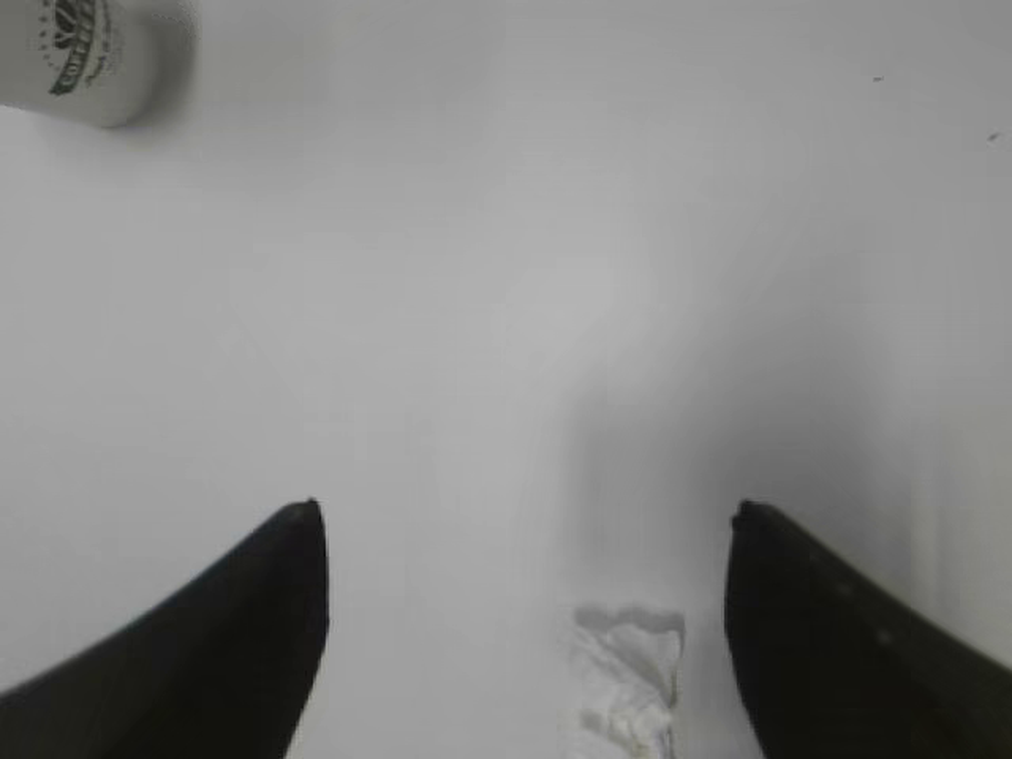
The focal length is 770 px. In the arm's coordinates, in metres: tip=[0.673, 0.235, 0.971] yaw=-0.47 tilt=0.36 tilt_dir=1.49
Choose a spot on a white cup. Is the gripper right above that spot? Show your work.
White cup: pixel (87, 56)
Going straight down, the gripper lands at: (587, 420)
Gap right in the image: about -0.216 m
Gap up in the image: about 0.155 m
Image right, in the arm's axes = (cos(yaw), sin(yaw)) = (cos(-0.47), sin(-0.47)) = (0.892, -0.453)
Image up, in the arm's axes = (-sin(yaw), cos(yaw)) = (0.453, 0.892)
Move = gap right * image right + gap up * image up = -0.216 * (0.892, -0.453) + 0.155 * (0.453, 0.892) = (-0.122, 0.236) m
Goal = tip + move = (0.673, 0.235) + (-0.122, 0.236) = (0.551, 0.471) m
Distance to move = sqrt((-0.122)^2 + 0.236^2) = 0.266 m
Lined up (within 0.02 m)? 0.266 >= 0.02, so no
